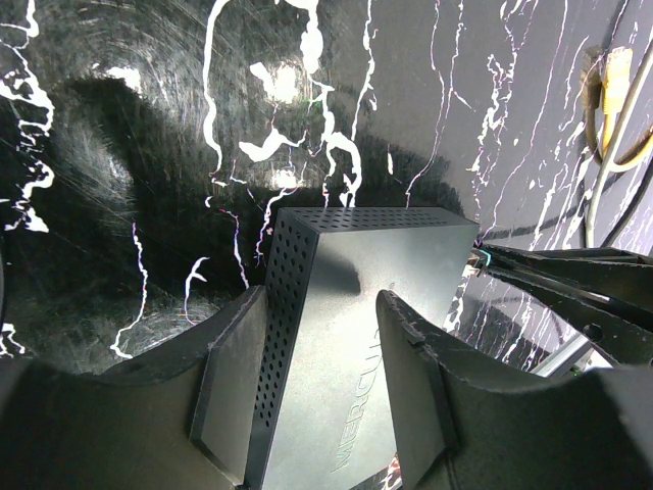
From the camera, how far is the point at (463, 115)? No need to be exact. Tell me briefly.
Its depth is about 19 centimetres.

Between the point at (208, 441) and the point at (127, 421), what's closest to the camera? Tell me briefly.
Should be the point at (127, 421).

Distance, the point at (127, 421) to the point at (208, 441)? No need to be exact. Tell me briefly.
3 centimetres

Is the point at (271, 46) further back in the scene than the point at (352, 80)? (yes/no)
no

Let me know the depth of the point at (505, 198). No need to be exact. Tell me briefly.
I'd estimate 25 centimetres.

